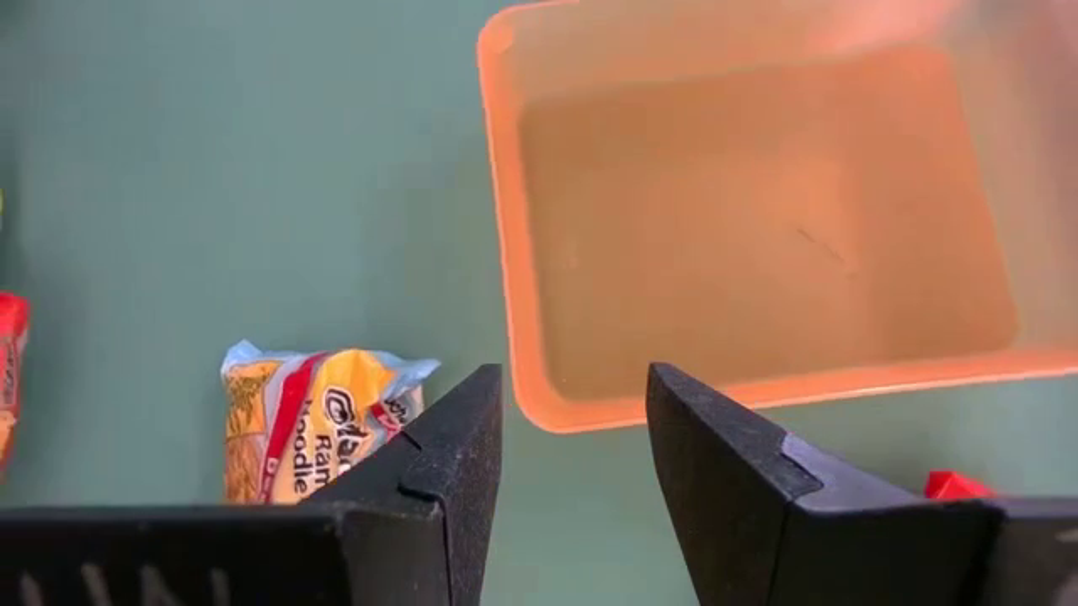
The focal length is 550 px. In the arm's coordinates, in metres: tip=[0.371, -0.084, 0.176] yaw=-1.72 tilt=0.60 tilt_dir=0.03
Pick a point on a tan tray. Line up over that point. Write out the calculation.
Tan tray: pixel (758, 219)
Going straight down, the gripper lands at: (597, 419)
Error right in the image ≈ 0.086 m
Error up in the image ≈ 0.104 m
Image right, in the arm's axes = (cos(yaw), sin(yaw)) = (cos(-1.72), sin(-1.72)) = (-0.149, -0.989)
Image up, in the arm's axes = (-sin(yaw), cos(yaw)) = (0.989, -0.149)
Move = error right × image right + error up × image up = 0.086 × (-0.149, -0.989) + 0.104 × (0.989, -0.149) = (0.090, -0.101) m
Goal = tip + move = (0.371, -0.084) + (0.090, -0.101) = (0.461, -0.185) m
Distance to move = √(0.090² + (-0.101)²) = 0.135 m
Lined up before moving (within 0.02 m)? 0.135 ≥ 0.02, so no
